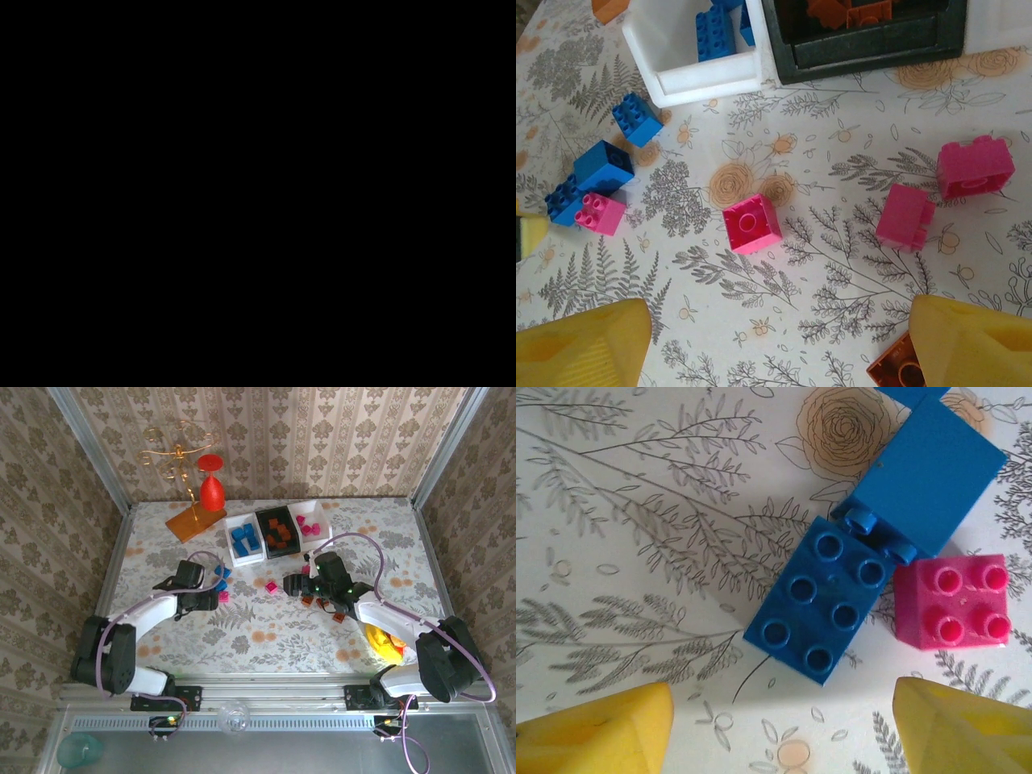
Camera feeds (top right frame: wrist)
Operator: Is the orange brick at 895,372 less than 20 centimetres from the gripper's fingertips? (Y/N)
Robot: Y.
